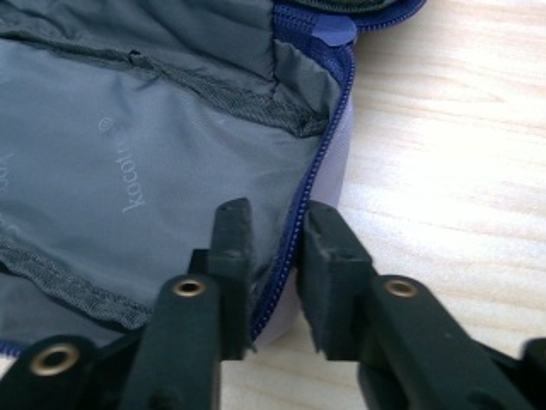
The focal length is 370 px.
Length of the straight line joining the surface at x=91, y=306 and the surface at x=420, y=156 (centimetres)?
~12.9 centimetres
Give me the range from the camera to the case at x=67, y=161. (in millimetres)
It's about 145 millimetres away.
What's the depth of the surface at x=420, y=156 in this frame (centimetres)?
Approximately 14.9 centimetres.
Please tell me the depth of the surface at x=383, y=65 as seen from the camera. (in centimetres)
About 16.6 centimetres.
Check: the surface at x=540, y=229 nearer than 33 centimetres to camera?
Yep
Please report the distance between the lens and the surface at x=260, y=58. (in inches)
Approximately 5.8 inches.
